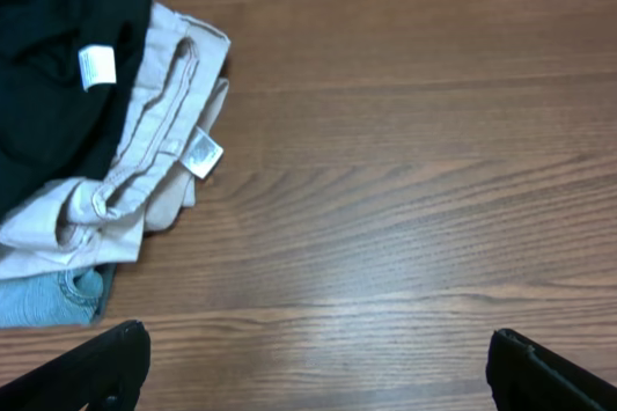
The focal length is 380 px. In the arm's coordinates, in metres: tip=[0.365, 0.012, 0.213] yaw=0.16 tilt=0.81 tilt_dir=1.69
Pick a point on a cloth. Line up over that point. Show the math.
Cloth: pixel (57, 299)
Going straight down, the gripper lands at: (308, 345)
Error right in the picture ≈ -0.179 m
Error up in the picture ≈ 0.028 m
Picture right, in the arm's axes = (cos(yaw), sin(yaw)) = (cos(0.16), sin(0.16)) = (0.987, 0.159)
Picture up, in the arm's axes = (-sin(yaw), cos(yaw)) = (-0.159, 0.987)
Move = error right × picture right + error up × picture up = -0.179 × (0.987, 0.159) + 0.028 × (-0.159, 0.987) = (-0.181, -0.001) m
Goal = tip + move = (0.365, 0.012) + (-0.181, -0.001) = (0.184, 0.011) m
Length of the move = √((-0.181)² + (-0.001)²) = 0.181 m
Lined up to begin with (within 0.02 m)? 0.181 ≥ 0.02, so no
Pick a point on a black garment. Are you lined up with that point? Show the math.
Black garment: pixel (36, 127)
Going straight down, the gripper lands at: (308, 345)
Error right in the picture ≈ -0.187 m
Error up in the picture ≈ 0.135 m
Picture right, in the arm's axes = (cos(yaw), sin(yaw)) = (cos(0.16), sin(0.16)) = (0.987, 0.159)
Picture up, in the arm's axes = (-sin(yaw), cos(yaw)) = (-0.159, 0.987)
Move = error right × picture right + error up × picture up = -0.187 × (0.987, 0.159) + 0.135 × (-0.159, 0.987) = (-0.206, 0.104) m
Goal = tip + move = (0.365, 0.012) + (-0.206, 0.104) = (0.159, 0.116) m
Length of the move = √((-0.206)² + 0.104²) = 0.231 m
Lined up (within 0.02 m)? 0.231 ≥ 0.02, so no
